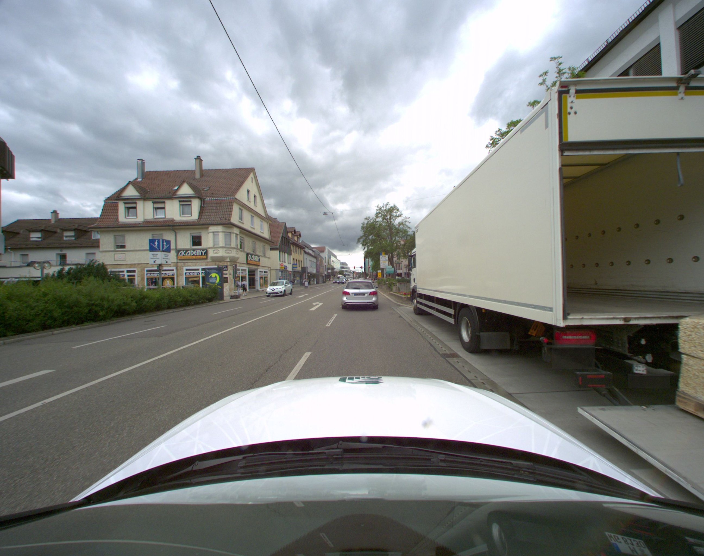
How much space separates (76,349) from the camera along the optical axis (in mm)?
6082

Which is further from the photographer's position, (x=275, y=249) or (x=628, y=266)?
(x=275, y=249)

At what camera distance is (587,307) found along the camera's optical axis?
335 cm

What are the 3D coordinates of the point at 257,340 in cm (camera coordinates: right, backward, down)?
(-243, -645, 155)

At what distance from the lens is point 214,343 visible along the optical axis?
6165mm

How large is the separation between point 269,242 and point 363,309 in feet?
95.1

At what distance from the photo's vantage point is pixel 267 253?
124 ft

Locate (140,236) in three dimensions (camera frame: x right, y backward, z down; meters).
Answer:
(-21.82, -26.52, -3.99)

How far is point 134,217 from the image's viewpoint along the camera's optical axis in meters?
26.8

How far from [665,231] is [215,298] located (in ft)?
68.1

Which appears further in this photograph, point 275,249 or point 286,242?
point 286,242

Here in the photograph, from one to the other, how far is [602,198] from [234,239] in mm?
27903

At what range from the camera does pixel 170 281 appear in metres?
26.4

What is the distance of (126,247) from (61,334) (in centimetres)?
2295

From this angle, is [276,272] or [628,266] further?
[276,272]

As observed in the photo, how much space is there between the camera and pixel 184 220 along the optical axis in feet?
87.1

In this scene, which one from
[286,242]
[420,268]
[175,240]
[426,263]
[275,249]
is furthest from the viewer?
[286,242]

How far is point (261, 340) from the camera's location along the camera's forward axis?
254 inches

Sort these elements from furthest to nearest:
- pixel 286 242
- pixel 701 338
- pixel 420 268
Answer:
1. pixel 286 242
2. pixel 420 268
3. pixel 701 338

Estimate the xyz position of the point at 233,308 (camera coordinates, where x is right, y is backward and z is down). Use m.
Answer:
(-7.00, -14.89, 1.79)

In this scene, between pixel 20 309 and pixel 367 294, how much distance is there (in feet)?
37.7

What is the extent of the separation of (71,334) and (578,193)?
47.7 feet

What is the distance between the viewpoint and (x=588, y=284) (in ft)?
17.6
